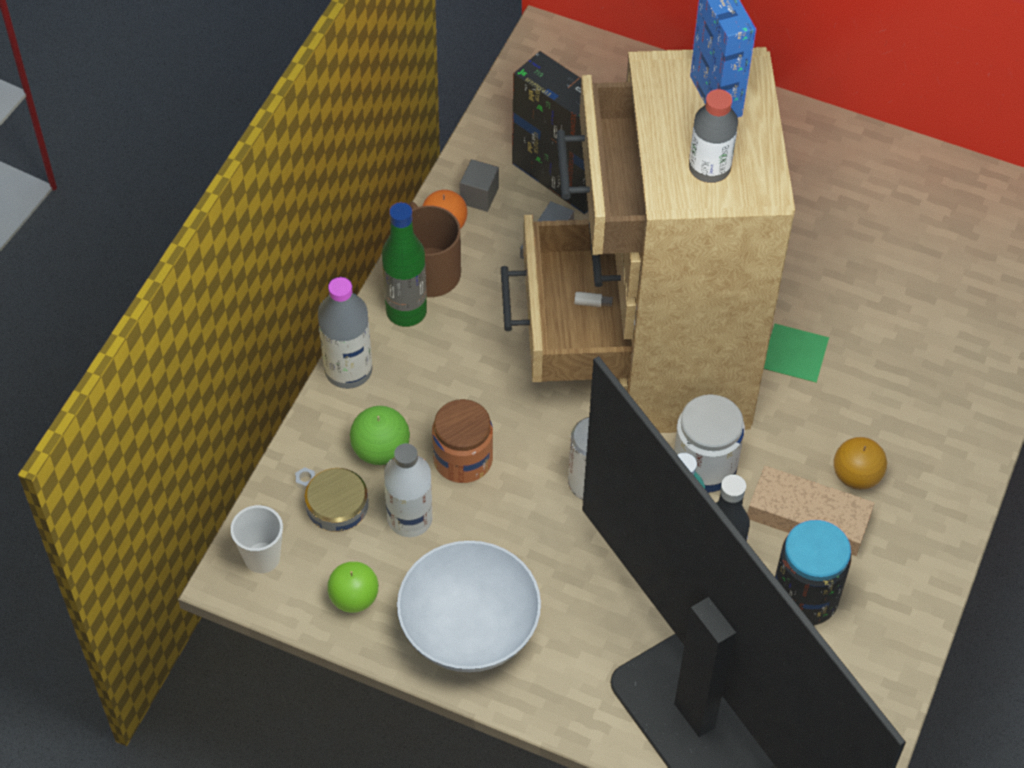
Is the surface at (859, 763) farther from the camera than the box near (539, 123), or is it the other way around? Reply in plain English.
The box near (539, 123) is further.
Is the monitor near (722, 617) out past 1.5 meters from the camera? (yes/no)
Yes.
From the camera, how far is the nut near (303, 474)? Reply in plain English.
Roughly 2.87 meters from the viewpoint.
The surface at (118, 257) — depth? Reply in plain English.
I'd say 3.86 meters.
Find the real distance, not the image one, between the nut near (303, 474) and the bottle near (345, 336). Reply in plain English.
Close to 0.20 meters.
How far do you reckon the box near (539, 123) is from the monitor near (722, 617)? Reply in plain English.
I'd say 0.91 meters.
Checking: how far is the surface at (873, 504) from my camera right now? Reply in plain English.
2.82 meters from the camera.
